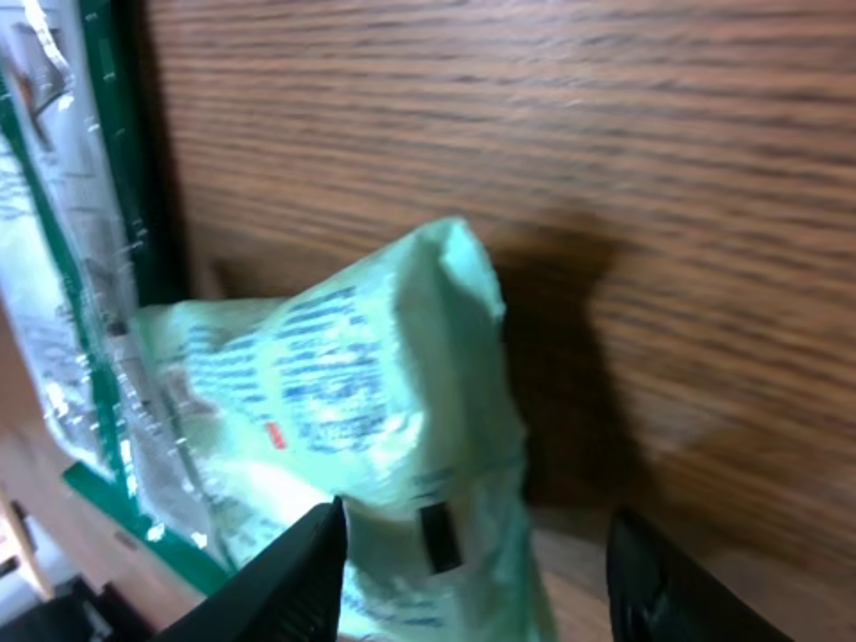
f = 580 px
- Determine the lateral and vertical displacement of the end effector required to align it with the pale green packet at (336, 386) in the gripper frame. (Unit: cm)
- Left: 2.2 centimeters and up: 2.4 centimeters
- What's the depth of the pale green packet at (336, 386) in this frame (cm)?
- Around 9.0 centimeters
